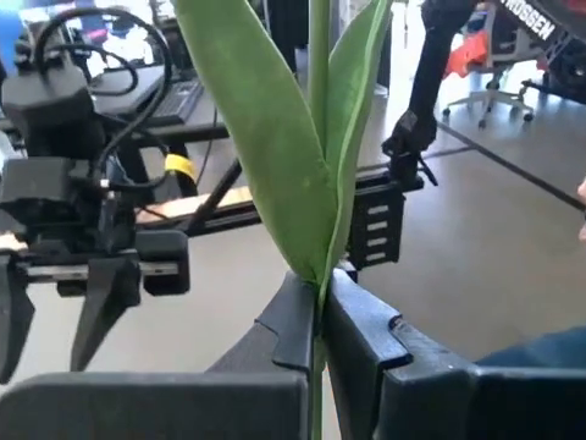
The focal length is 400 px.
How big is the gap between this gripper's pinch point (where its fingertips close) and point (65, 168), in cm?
22.3

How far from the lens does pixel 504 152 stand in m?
2.827

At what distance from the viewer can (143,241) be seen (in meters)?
0.291

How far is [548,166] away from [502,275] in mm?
1200

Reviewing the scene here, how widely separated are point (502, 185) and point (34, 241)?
2628 millimetres

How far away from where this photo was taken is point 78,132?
11.50 inches

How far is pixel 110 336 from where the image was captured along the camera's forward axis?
59.4 cm

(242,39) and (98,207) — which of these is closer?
(242,39)

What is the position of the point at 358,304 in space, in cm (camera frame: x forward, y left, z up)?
(8.1, -1.3, -1.7)

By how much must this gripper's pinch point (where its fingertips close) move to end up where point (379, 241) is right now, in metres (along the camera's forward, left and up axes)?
(0.815, -0.192, -0.029)

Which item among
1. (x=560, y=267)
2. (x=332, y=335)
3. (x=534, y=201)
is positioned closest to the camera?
(x=332, y=335)

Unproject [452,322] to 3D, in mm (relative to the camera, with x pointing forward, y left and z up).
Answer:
(1599, -633, -407)

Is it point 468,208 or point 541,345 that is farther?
point 468,208

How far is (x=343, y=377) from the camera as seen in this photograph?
0.249 ft

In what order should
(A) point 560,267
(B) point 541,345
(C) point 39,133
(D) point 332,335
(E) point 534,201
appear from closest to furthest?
(D) point 332,335 → (C) point 39,133 → (B) point 541,345 → (A) point 560,267 → (E) point 534,201

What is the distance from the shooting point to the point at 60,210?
0.263 meters

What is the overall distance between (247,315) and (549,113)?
11.966 feet

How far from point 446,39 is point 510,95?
3.124 metres

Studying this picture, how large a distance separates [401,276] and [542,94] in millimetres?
2814

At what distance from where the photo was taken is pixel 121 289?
27.9cm

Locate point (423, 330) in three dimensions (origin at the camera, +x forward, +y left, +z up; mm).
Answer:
(1576, -510, -436)

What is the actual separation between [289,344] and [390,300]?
1.749 metres

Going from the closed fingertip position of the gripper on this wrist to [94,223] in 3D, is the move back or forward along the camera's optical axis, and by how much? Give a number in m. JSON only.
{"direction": "forward", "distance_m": 0.178}

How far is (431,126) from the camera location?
0.812 meters

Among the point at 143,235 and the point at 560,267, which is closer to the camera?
the point at 143,235

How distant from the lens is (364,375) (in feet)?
0.211

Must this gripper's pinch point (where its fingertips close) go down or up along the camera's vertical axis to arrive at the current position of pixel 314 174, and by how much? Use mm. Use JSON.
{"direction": "up", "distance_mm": 31}
